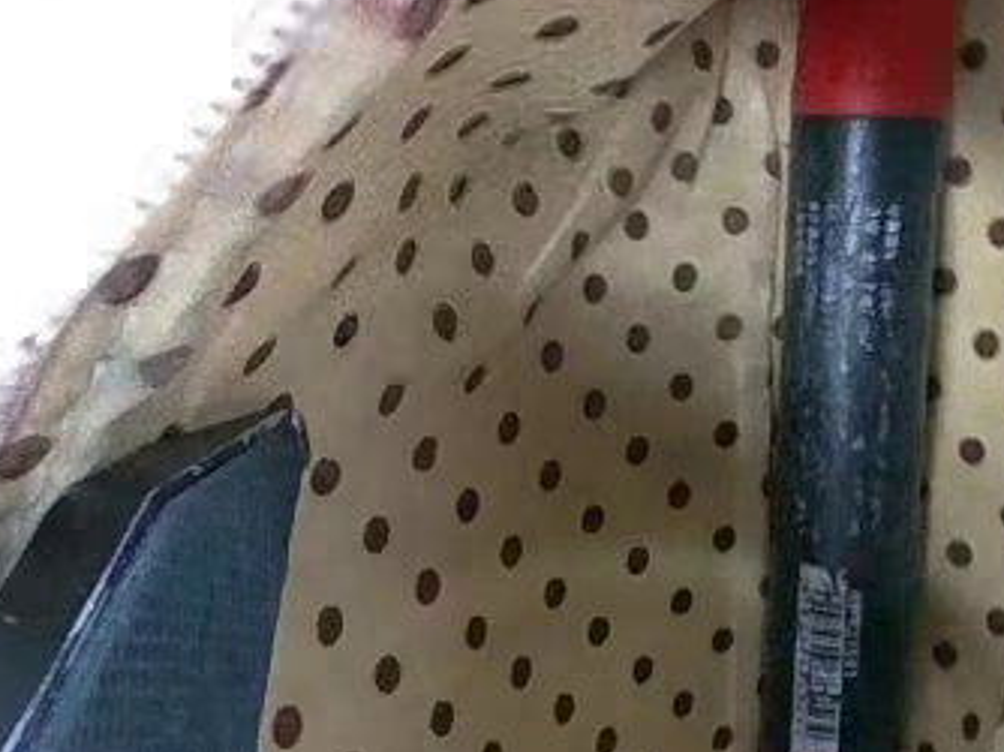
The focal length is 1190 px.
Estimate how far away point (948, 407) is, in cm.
13.4
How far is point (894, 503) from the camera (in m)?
0.132
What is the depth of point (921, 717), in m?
0.138
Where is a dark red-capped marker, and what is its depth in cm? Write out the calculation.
Location: (852, 356)
Opposite edges: (784, 333), (931, 342)
Span in pixels = sqrt((931 - 784)**2 + (342 - 333)**2) = 147 px
Physical span ~ 1.6 cm
Depth = focal length * physical span / span in pixels = 1190 * 1.6 / 147 = 13.0 cm
